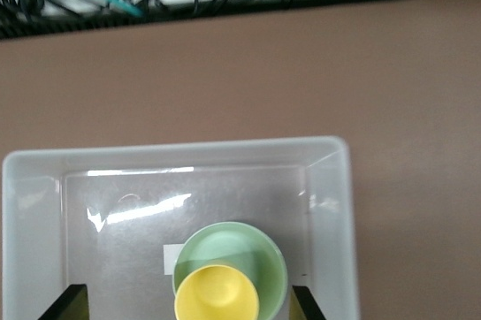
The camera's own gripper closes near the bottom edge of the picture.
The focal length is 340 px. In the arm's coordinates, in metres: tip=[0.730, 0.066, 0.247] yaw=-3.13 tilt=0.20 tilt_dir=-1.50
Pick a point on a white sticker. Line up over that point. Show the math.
White sticker: at (171, 259)
Going straight down, the gripper lands at: (205, 253)
Offset right in the image ≈ -0.041 m
Offset up in the image ≈ -0.007 m
Image right, in the arm's axes = (cos(yaw), sin(yaw)) = (cos(-3.13), sin(-3.13)) = (-1.000, -0.012)
Image up, in the arm's axes = (-sin(yaw), cos(yaw)) = (0.012, -1.000)
Move = offset right · image right + offset up · image up = -0.041 · (-1.000, -0.012) + (-0.007) · (0.012, -1.000) = (0.041, 0.007) m
Target = tip + move = (0.730, 0.066) + (0.041, 0.007) = (0.771, 0.073) m
Distance to move = √(0.041² + 0.007²) = 0.042 m
Already lined up (within 0.02 m)? 0.042 ≥ 0.02, so no
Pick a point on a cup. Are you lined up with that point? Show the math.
Cup: at (217, 305)
Going straight down, the gripper lands at: (205, 253)
Offset right in the image ≈ 0.013 m
Offset up in the image ≈ -0.046 m
Image right, in the arm's axes = (cos(yaw), sin(yaw)) = (cos(-3.13), sin(-3.13)) = (-1.000, -0.012)
Image up, in the arm's axes = (-sin(yaw), cos(yaw)) = (0.012, -1.000)
Move = offset right · image right + offset up · image up = 0.013 · (-1.000, -0.012) + (-0.046) · (0.012, -1.000) = (-0.014, 0.046) m
Target = tip + move = (0.730, 0.066) + (-0.014, 0.046) = (0.716, 0.112) m
Distance to move = √((-0.014)² + 0.046²) = 0.048 m
Lined up (within 0.02 m)? 0.048 ≥ 0.02, so no
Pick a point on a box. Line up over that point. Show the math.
Box: at (31, 226)
Going straight down, the gripper lands at: (205, 253)
Offset right in the image ≈ -0.179 m
Offset up in the image ≈ 0.036 m
Image right, in the arm's axes = (cos(yaw), sin(yaw)) = (cos(-3.13), sin(-3.13)) = (-1.000, -0.012)
Image up, in the arm's axes = (-sin(yaw), cos(yaw)) = (0.012, -1.000)
Move = offset right · image right + offset up · image up = -0.179 · (-1.000, -0.012) + 0.036 · (0.012, -1.000) = (0.179, -0.034) m
Target = tip + move = (0.730, 0.066) + (0.179, -0.034) = (0.909, 0.032) m
Distance to move = √(0.179² + (-0.034)²) = 0.182 m
Already lined up (within 0.02 m)? 0.182 ≥ 0.02, so no
